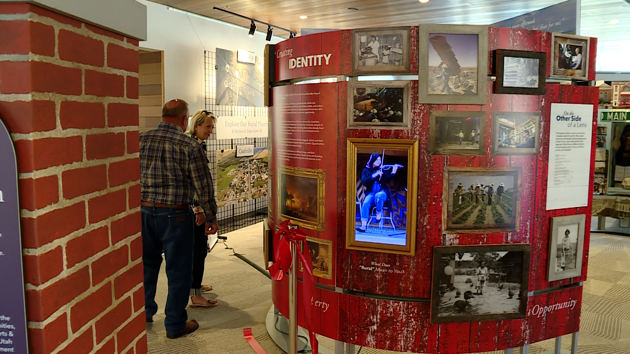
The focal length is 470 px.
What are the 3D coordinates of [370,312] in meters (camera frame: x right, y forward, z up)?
(0.32, 2.70, -0.77)

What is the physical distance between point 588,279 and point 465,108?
3521 millimetres

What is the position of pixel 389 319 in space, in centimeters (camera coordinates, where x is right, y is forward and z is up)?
(42, 267, -81)

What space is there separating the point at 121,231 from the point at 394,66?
1698 millimetres

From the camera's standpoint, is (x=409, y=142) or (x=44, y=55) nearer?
(x=44, y=55)

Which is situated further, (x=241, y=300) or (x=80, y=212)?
(x=241, y=300)

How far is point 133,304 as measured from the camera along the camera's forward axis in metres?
1.43

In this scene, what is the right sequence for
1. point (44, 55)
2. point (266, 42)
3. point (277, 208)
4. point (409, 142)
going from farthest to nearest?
point (266, 42)
point (277, 208)
point (409, 142)
point (44, 55)

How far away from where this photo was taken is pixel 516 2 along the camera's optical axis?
17.5 ft

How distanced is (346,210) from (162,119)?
165cm

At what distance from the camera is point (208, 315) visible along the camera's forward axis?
3.89 m

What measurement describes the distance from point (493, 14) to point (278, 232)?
5.16 m

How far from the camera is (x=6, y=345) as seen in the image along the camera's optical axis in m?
0.99

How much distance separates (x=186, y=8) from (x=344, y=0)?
1935 mm

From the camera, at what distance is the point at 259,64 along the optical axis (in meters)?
7.16

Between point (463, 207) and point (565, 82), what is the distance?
0.96m

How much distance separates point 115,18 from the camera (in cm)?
126

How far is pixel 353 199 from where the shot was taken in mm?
2629

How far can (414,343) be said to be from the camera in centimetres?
267

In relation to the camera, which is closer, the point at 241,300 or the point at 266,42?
the point at 241,300

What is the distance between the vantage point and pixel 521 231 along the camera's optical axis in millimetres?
2633

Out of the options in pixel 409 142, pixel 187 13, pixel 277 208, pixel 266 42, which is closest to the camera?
pixel 409 142

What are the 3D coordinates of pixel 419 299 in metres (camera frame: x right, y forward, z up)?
(0.59, 2.64, -0.68)
